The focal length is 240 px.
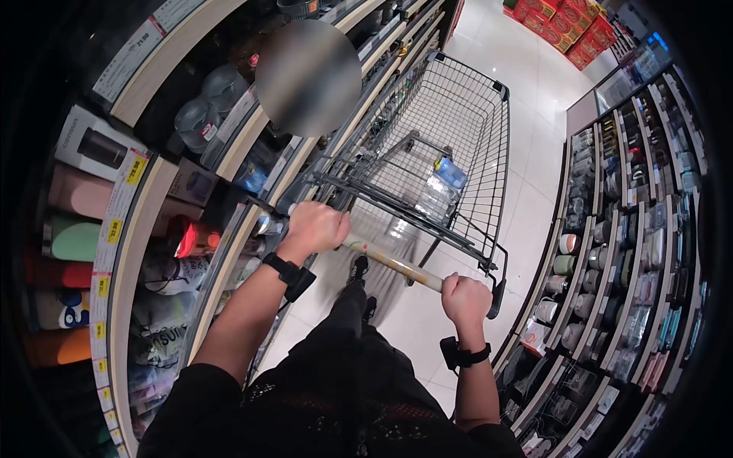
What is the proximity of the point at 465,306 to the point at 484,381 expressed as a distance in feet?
0.51

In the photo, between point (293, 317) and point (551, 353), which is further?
point (293, 317)

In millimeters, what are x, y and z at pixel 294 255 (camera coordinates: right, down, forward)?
(-107, 47, 394)

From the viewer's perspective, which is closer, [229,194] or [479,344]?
[479,344]

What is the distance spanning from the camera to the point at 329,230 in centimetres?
42.0

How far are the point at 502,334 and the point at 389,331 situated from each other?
797 mm

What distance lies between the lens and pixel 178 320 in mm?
431

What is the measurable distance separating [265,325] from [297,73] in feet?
1.99

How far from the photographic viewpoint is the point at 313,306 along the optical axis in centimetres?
155.6

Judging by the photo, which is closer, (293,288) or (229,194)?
(293,288)

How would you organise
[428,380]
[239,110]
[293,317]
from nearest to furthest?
[239,110], [428,380], [293,317]

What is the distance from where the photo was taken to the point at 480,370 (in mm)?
329

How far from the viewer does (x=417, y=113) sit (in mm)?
986

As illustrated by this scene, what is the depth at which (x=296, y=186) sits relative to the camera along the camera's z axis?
491 mm

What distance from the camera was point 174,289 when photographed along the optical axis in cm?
39.6

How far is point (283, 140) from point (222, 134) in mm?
291

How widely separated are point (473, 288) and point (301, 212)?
352 millimetres

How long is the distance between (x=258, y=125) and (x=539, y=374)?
5.315ft

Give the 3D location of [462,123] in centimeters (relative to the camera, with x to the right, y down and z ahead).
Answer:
(49.8, -49.7, 95.7)

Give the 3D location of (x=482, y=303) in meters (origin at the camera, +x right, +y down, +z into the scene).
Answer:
(0.241, 0.144, 0.388)

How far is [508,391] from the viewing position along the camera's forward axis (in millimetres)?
1018

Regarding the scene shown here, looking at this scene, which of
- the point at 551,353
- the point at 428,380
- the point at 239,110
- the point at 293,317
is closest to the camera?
the point at 239,110

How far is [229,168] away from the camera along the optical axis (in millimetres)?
353
